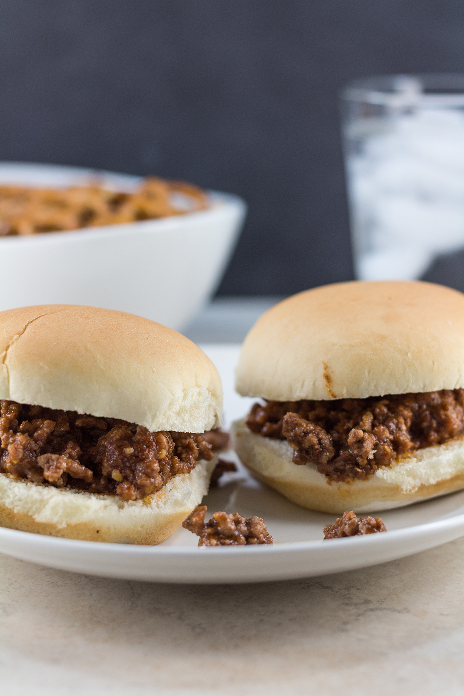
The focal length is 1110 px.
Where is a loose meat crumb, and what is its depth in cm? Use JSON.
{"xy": [227, 529], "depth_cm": 36.8}
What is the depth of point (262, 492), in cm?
44.9
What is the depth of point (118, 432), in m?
0.387
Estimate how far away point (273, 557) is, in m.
0.328
